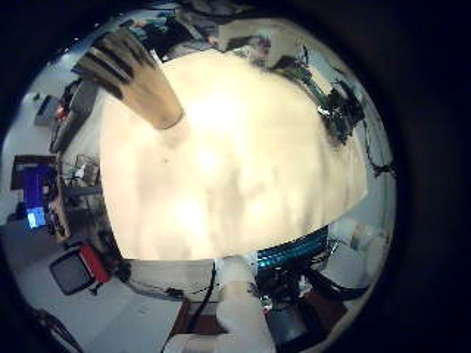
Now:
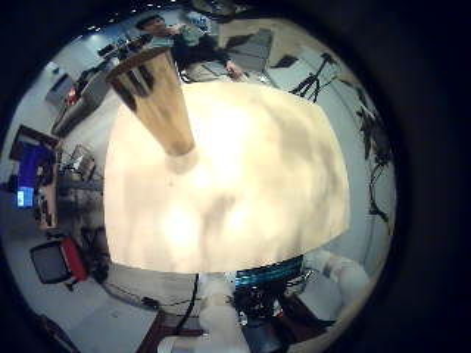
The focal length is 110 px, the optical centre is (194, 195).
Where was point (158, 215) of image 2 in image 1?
[159, 198]
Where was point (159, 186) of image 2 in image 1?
[155, 165]
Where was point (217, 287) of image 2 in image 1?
[235, 273]
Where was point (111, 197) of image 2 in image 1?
[110, 189]
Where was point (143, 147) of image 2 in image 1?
[133, 131]
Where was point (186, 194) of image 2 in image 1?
[185, 169]
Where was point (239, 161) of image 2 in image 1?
[240, 120]
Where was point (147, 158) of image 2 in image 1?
[139, 140]
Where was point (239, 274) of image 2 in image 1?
[260, 254]
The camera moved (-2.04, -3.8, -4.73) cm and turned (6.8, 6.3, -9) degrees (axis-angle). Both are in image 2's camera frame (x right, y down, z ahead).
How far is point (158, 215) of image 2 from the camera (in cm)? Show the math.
Match in image 1: (159, 198)
Lens distortion: small
Without the rotation = (159, 198) rotated by (-6.8, -6.3, 9) degrees = (144, 205)
Parallax in x = 144 - 158 = -14 px
Pixels from centre = 144 - 194 = -50 px
Depth = (focal length * move right - pixels from centre * move ahead) / parallax = (110 * (-2.04) - (-50) * (-4.73)) / (-14) = (-224.4 - 236.5) / (-14) = -460.9 / (-14) = 32.9 cm
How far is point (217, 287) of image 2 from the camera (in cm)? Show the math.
Match in image 1: (235, 273)
Lens distortion: too large to triangulate
Depth ≈ 26.0 cm
